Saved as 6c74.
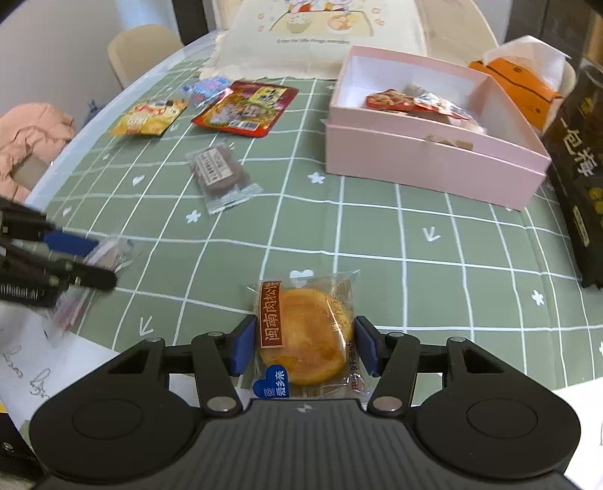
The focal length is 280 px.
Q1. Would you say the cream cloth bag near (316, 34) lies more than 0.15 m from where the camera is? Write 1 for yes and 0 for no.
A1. 1

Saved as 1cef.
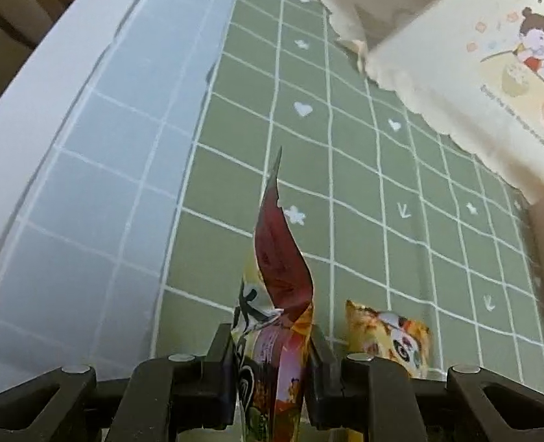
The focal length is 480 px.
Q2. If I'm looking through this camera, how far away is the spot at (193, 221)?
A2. 0.255 m

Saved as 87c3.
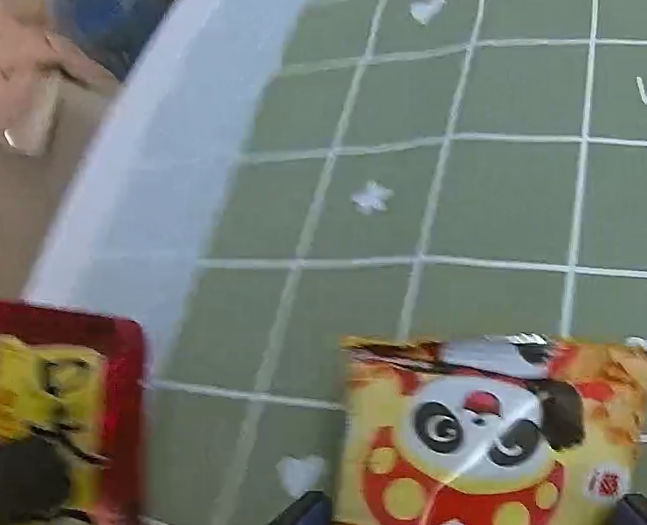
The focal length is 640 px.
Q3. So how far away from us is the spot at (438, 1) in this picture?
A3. 0.273 m

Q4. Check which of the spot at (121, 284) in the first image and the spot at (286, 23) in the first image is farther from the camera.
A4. The spot at (286, 23) in the first image

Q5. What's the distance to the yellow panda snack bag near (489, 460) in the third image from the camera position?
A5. 0.122 m

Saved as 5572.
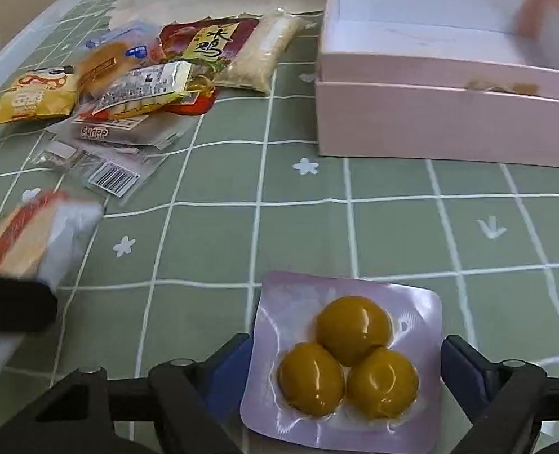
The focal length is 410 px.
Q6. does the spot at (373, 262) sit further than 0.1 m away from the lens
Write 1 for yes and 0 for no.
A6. 1

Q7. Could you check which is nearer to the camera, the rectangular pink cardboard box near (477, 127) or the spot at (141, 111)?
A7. The rectangular pink cardboard box near (477, 127)

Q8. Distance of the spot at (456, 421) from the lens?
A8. 0.123 m

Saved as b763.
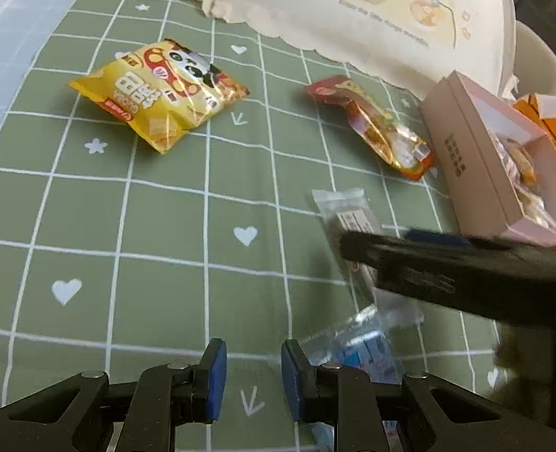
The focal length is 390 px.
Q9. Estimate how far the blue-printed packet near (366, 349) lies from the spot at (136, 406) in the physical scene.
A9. 0.172 m

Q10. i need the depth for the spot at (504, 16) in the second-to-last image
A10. 0.317 m

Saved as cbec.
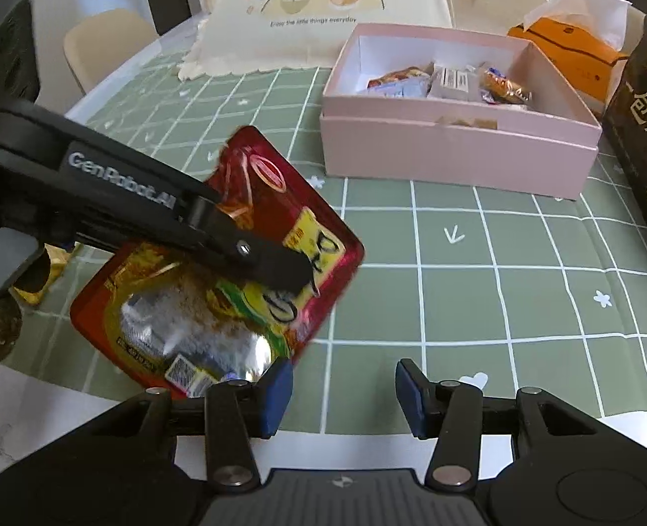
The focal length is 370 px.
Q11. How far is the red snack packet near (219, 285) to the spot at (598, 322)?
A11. 0.206 m

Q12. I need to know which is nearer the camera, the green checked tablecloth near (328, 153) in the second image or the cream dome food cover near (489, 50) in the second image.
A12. The green checked tablecloth

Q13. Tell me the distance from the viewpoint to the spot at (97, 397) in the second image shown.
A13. 0.086 m

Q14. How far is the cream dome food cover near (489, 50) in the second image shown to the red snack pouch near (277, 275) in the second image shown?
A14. 0.463 m

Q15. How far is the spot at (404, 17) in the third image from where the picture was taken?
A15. 0.277 m

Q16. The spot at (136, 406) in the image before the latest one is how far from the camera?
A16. 0.074 m

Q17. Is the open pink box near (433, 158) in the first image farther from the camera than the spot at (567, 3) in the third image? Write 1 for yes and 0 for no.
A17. 0

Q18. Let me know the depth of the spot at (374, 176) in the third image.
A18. 0.236 m

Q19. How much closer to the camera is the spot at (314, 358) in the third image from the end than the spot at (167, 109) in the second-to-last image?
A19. 0.102 m

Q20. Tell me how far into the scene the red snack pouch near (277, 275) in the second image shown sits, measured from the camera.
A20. 0.121 m

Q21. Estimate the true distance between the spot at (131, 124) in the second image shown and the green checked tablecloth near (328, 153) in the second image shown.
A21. 0.146 m

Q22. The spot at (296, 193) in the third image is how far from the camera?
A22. 0.250 m

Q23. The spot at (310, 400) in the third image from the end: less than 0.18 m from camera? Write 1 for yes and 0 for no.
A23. 1

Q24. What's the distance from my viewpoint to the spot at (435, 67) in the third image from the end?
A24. 0.185 m

